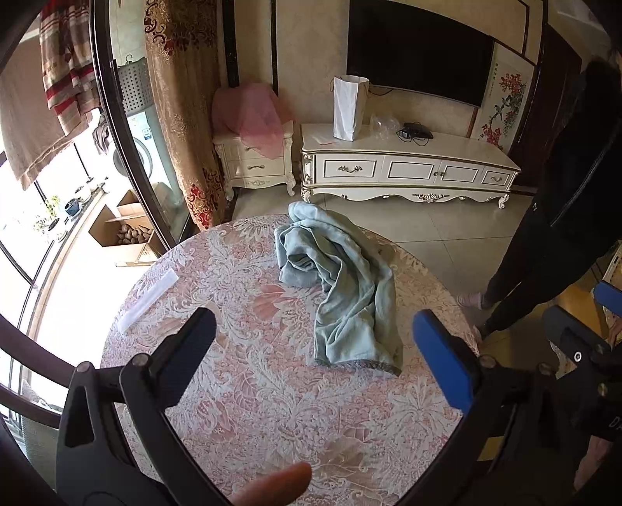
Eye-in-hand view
How far away does the point at column 491, row 247 sit from the point where this was shot? Use a full sentence.
The camera sees the point at column 491, row 247 at a depth of 1464 mm.

Which is farther from the spot the photo was taken from, the point at column 153, row 117 or the point at column 365, row 291? Use a full sentence.
Of the point at column 153, row 117 and the point at column 365, row 291, the camera is farther from the point at column 153, row 117.

The crumpled pale-green garment near column 342, row 288 and the point at column 226, row 146: which of them is farther from the lens? Use a full sentence.
Of the crumpled pale-green garment near column 342, row 288 and the point at column 226, row 146, the one with the larger depth is the point at column 226, row 146.

Next: the point at column 436, row 223 or the round table near column 248, row 393, which is closer to the camera? Use a full sentence.
Checking the point at column 436, row 223 against the round table near column 248, row 393, the one with less depth is the round table near column 248, row 393.

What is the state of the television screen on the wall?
Dark and blank

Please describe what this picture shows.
The picture shows a domestic room in which grippers extend over a round table with a floral covering and a pale-green piece of fabric on it, with a white cabinet and a wall-mounted television behind and a person in dark clothing to the right.

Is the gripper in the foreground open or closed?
The gripper is open.

